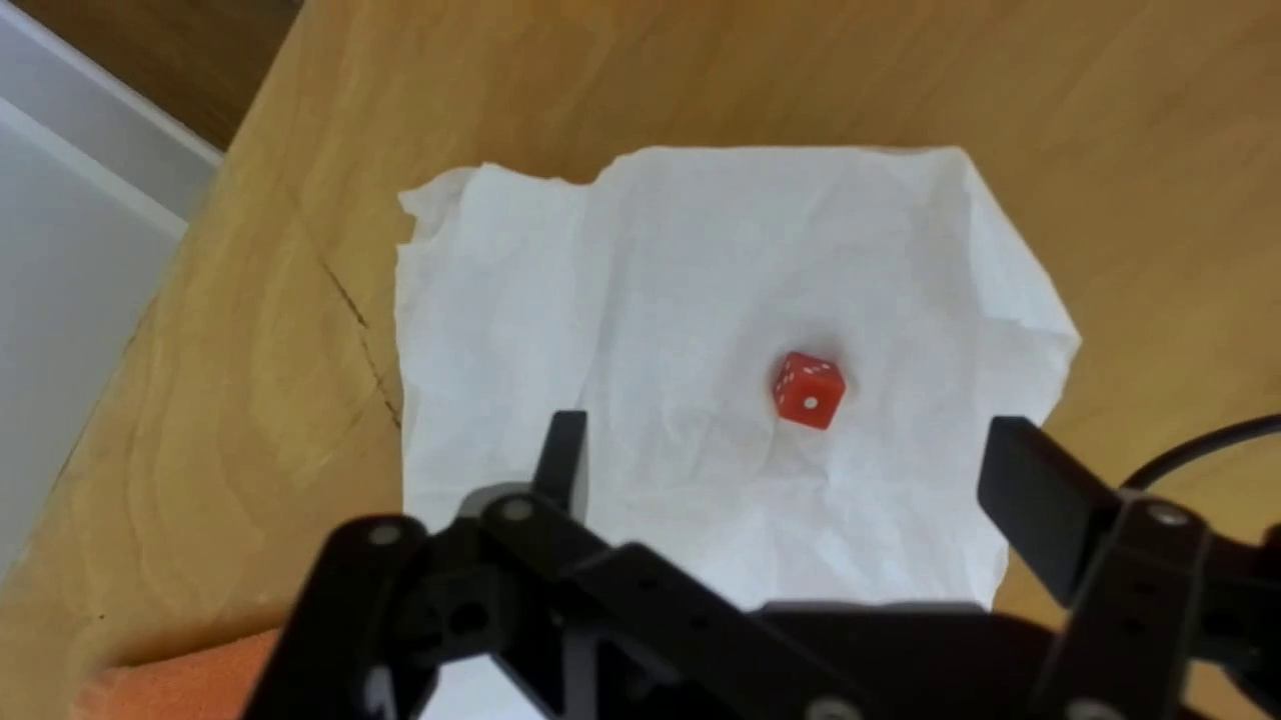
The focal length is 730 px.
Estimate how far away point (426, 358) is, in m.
0.207
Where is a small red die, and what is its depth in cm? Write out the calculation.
Location: (807, 386)
Opposite edges: (797, 422), (818, 359)
Apparent size = √((818 − 797)² + (422 − 359)²) = 66 px
Physical size ≈ 1.9 cm
Depth = focal length × physical size / apparent size = 730 × 1.9 / 66 = 21.0 cm
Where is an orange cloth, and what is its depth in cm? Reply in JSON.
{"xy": [193, 686], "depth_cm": 26.2}
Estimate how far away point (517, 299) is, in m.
0.202
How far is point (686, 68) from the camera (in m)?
0.184
